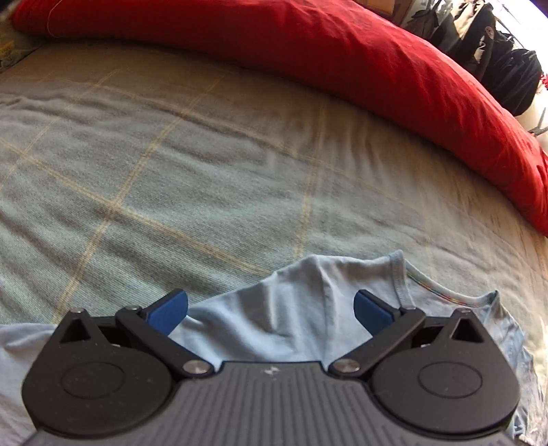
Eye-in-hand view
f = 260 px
Input: Guess how far the grey-green checked bedspread near (171, 171) is from the lens.
Output: Approximately 8.5 inches.
Input: Depth of the long red pillow near (376, 69) from the viewer?
Output: Close to 11.9 inches.
Input: the spot at (436, 310) or the T-shirt near (291, 308) nearer to camera
Output: Should be the T-shirt near (291, 308).
Input: Compute the depth of the spot at (229, 65) in camera coordinates.
Output: The spot at (229, 65) sits about 13.4 inches away.
Input: At what distance from the camera does the spot at (198, 134) appear?
Output: Depth: 9.8 inches.
Input: the camera and the spot at (296, 291) less than 20 inches apart?
Output: yes
